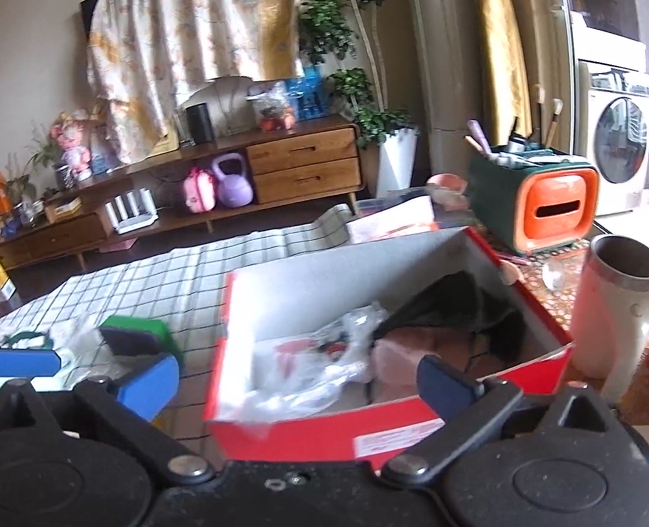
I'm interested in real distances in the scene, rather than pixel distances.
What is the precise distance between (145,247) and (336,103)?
52.37 inches

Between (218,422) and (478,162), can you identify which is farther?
(478,162)

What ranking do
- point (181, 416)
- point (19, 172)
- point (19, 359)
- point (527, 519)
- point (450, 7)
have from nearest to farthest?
1. point (527, 519)
2. point (19, 359)
3. point (181, 416)
4. point (450, 7)
5. point (19, 172)

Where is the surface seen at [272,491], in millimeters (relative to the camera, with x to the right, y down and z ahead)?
(-8, 36, 51)

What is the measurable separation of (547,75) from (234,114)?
160.0cm

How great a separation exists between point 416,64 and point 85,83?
181.2 centimetres

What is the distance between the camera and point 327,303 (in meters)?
0.440

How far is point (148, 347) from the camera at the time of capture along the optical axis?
0.394 metres

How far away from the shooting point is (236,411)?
0.798 ft

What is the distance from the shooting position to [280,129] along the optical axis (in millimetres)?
1769

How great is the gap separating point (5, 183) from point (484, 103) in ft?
9.379

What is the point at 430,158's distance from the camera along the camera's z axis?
188.6cm

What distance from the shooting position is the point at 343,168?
1.757 m

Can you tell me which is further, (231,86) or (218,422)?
(231,86)

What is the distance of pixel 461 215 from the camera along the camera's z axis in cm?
58.3

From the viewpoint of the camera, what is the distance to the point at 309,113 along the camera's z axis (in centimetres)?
189.1

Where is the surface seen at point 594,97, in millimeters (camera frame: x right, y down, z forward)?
(1304, -791, 1303)

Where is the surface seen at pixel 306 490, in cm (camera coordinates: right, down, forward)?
(-0.2, 3.6, 5.1)

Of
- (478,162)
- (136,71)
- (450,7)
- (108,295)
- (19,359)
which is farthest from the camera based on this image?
(136,71)

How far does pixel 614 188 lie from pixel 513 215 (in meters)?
1.732

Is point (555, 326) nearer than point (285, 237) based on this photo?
Yes

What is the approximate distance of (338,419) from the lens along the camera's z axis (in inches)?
9.02

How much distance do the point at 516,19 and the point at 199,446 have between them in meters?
1.833
